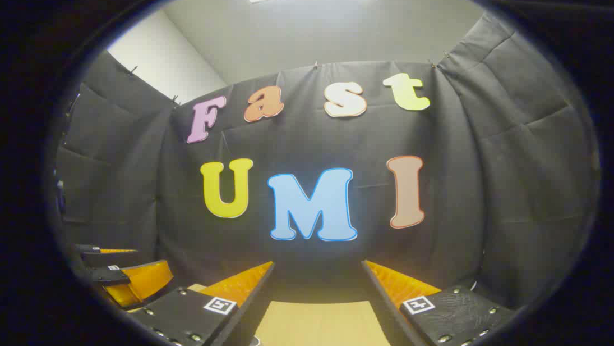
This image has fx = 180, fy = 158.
How far away from the viewer does the spot at pixel x=283, y=238 sit?
That's 26.1 inches.
distance camera the spot at pixel x=368, y=243
Somewhere near 23.2 inches.
How far from the camera would you say the spot at pixel x=213, y=196 is?
About 31.4 inches.
